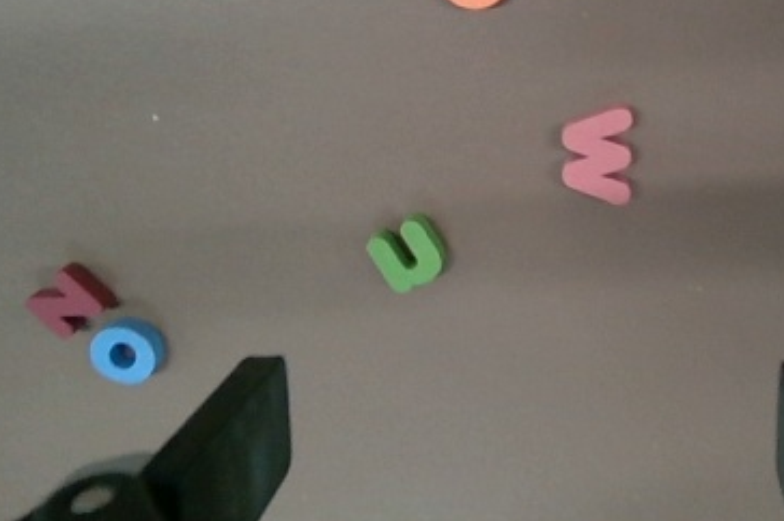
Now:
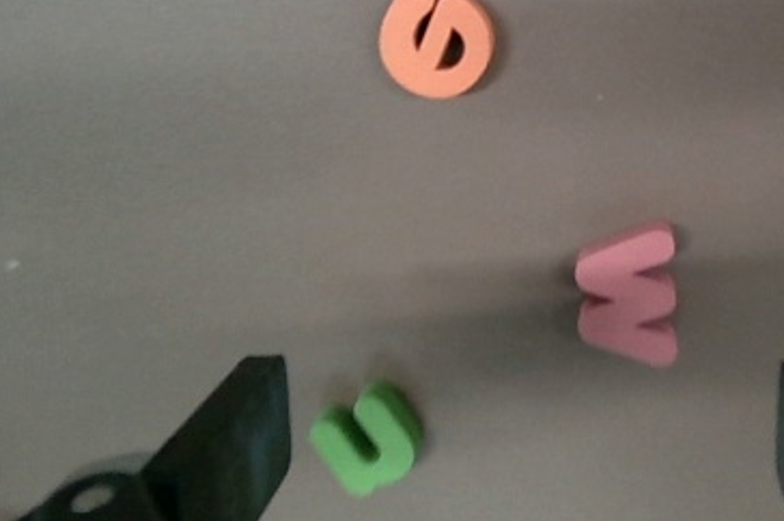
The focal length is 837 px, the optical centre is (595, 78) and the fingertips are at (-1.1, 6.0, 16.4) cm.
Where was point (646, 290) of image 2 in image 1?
[611, 150]
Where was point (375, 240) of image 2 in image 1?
[420, 109]
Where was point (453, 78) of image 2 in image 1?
out of view
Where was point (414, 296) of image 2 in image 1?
[445, 152]
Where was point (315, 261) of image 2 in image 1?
[375, 124]
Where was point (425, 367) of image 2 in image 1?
[450, 200]
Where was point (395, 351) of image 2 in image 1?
[429, 190]
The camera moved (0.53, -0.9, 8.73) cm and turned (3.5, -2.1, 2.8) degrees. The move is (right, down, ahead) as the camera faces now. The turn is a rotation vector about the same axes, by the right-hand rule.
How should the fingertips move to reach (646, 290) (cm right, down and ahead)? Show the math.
Match in image 1: (611, 150)
Lens distortion: small
Corrected for the turn = (611, 150) rotated by (-3.5, 2.1, -2.8) degrees = (647, 200)
Shift in y = 200 - 290 = -90 px
Pixels from centre = 200 - 78 = 122 px
Depth = (focal length × move down - pixels from centre × move ahead) / shift = (837 × (-0.9) - 122 × 8.73) / (-90) = (-753.3 - 1065.06) / (-90) = -1818.36 / (-90) = 20.2 cm
Right of the camera = (x - centre x) × depth / focal length = (646 - 595) × 20.2 / 837 = 1.2 cm
Down from the camera = (y - centre y) × depth / focal length = (290 - 78) × 20.2 / 837 = 5.1 cm
Offset = (right, down, depth) - fingertips = (1.2, 5.1, 20.2) - (-1.1, 6.0, 16.4) = (2.3, -0.9, 3.8) cm
Is that point where the fingertips would close? no
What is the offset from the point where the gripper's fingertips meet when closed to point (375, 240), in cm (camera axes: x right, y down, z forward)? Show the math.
Match in image 1: (420, 109)
Lens distortion: small
Corrected for the turn = (420, 109) rotated by (-3.5, 2.1, -2.8) degrees = (454, 168)
Shift in x = 454 - 375 = 79 px
Pixels from centre = 454 - 595 = -141 px
Depth = (focal length × move right - pixels from centre × move ahead) / shift = (837 × 0.53 - (-141) × 8.73) / 79 = (443.61 - (-1230.93)) / 79 = 1674.54 / 79 = 21.2 cm
Right of the camera = (x - centre x) × depth / focal length = (375 - 595) × 21.2 / 837 = -5.6 cm
Down from the camera = (y - centre y) × depth / focal length = (240 - 78) × 21.2 / 837 = 4.1 cm
Offset = (right, down, depth) - fingertips = (-5.6, 4.1, 21.2) - (-1.1, 6.0, 16.4) = (-4.5, -1.9, 4.8) cm
Is that point where the fingertips would close? no
